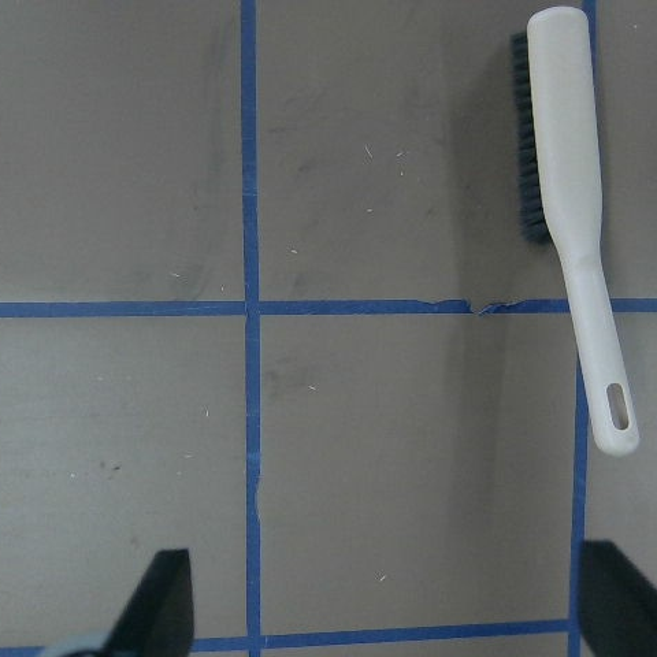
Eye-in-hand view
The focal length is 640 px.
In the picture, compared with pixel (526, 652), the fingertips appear higher.
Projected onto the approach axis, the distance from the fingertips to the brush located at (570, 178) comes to 24.7 cm.
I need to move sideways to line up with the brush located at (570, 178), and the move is 13.2 cm right.
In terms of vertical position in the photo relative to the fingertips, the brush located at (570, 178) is further up.
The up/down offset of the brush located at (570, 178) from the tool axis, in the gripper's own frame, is 12.7 cm up.
